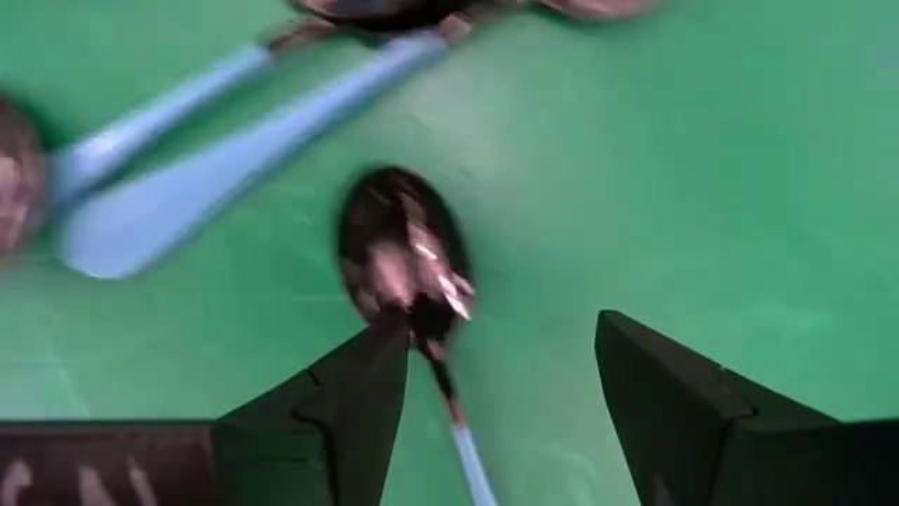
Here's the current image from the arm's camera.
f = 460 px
In the end effector's frame, what displacement reaches the teal spoon at (x=406, y=267)?

Left by 0.9in, up by 0.3in, forward by 0.7in

